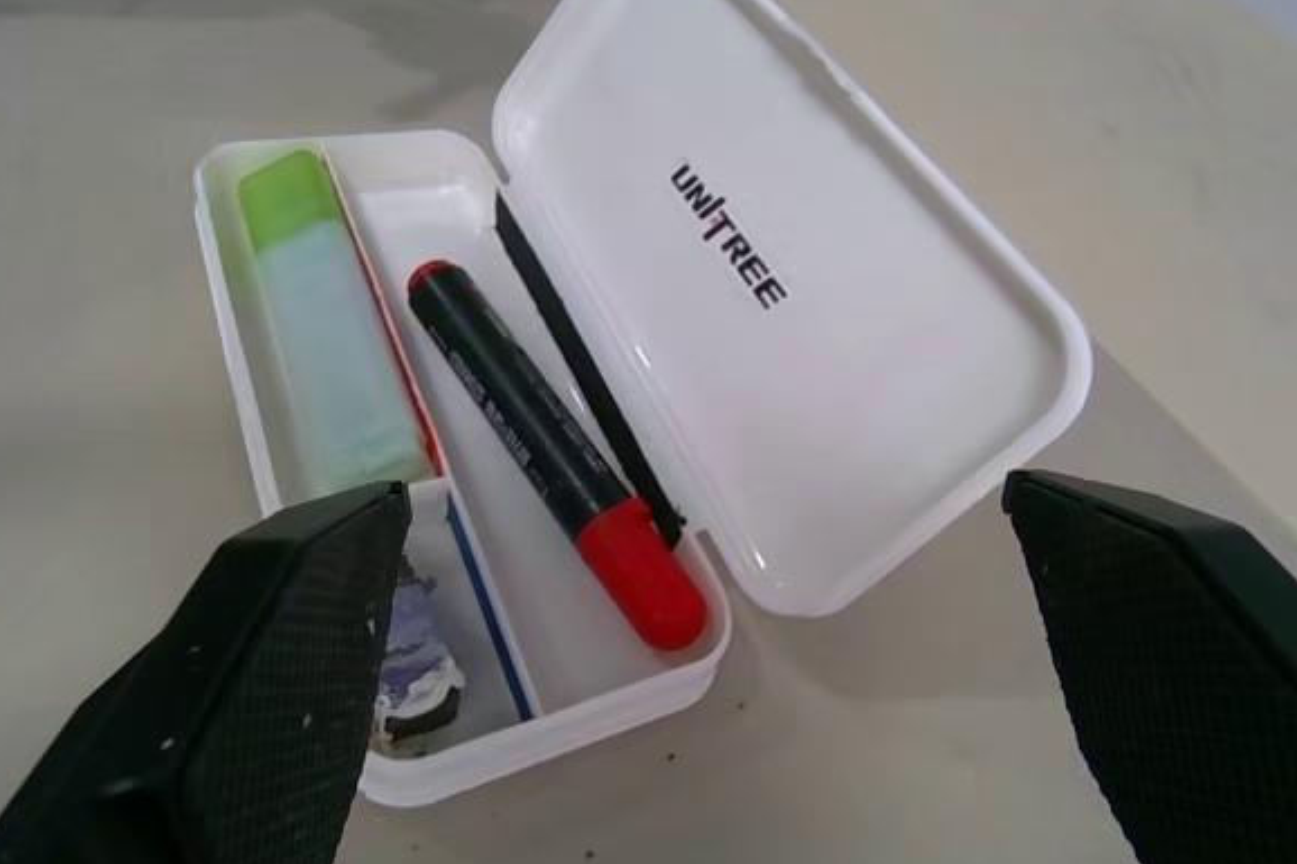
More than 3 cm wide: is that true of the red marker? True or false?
false

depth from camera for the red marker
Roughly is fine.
19 cm

